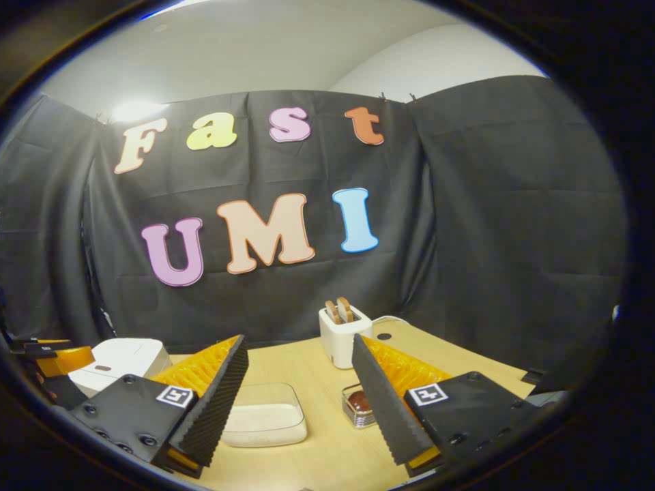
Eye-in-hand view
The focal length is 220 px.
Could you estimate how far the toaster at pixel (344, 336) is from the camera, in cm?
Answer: 52.0
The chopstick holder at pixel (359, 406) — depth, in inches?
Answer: 12.3
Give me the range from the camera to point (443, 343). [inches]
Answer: 23.0
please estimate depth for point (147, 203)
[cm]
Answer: 61.3
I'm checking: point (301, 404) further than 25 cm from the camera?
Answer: Yes.
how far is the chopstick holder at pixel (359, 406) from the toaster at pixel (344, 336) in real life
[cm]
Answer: 22.8
